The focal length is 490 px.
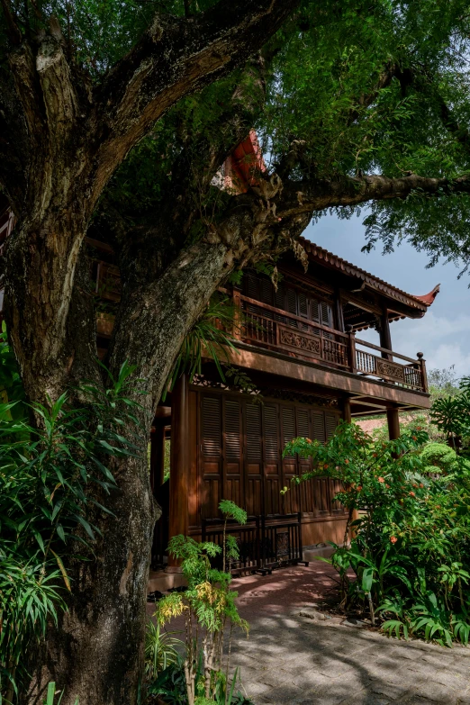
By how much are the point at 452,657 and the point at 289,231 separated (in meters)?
3.95

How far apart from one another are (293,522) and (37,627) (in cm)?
832

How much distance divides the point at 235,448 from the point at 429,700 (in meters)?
6.31

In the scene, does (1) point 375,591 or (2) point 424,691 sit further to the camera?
(1) point 375,591

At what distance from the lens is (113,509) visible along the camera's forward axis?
2.70m

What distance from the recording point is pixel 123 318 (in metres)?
3.30

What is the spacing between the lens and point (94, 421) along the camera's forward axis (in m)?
2.74

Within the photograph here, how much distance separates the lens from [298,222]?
15.4 ft

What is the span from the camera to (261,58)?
16.4 ft

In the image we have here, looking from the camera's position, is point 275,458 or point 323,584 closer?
point 323,584

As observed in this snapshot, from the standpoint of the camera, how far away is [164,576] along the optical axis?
714 centimetres

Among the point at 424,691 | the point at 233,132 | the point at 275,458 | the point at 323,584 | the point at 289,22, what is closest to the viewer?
the point at 424,691

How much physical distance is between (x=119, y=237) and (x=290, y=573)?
6639 millimetres

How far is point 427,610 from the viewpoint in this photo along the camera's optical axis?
4.75 meters

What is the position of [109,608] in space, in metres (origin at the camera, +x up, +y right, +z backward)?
(-1.33, -0.65, -2.56)

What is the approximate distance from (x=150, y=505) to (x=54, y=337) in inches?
44.4

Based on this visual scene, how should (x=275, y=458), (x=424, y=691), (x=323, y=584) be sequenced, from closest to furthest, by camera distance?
(x=424, y=691), (x=323, y=584), (x=275, y=458)

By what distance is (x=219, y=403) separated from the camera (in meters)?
9.27

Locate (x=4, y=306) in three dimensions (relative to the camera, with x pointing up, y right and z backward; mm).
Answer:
(263, -1322, -2824)

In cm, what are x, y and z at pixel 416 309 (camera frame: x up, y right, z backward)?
(126, 529, -1438)

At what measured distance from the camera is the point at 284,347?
9.38 meters

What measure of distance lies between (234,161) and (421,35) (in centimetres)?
277

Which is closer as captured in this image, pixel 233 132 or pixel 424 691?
pixel 424 691
